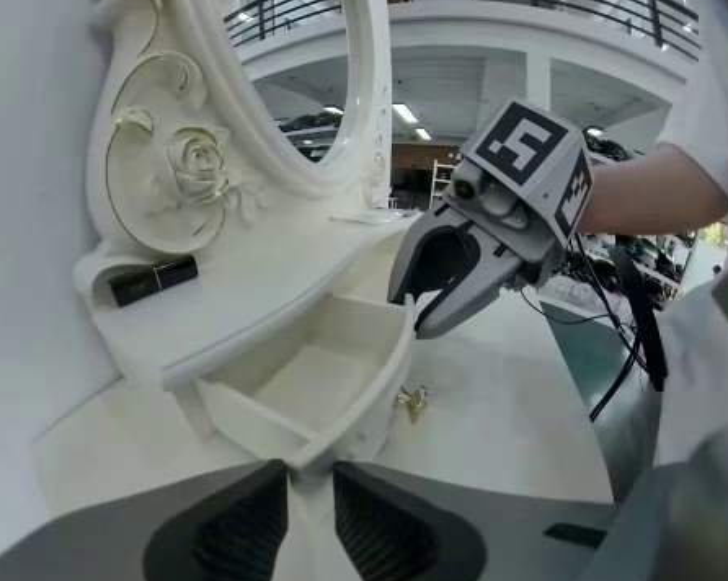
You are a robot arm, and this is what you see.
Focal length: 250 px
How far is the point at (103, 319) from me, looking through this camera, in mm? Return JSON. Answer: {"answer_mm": 112}
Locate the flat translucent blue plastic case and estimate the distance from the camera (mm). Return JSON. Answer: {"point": null, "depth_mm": null}
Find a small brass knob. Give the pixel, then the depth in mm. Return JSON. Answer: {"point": [410, 402], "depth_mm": 199}
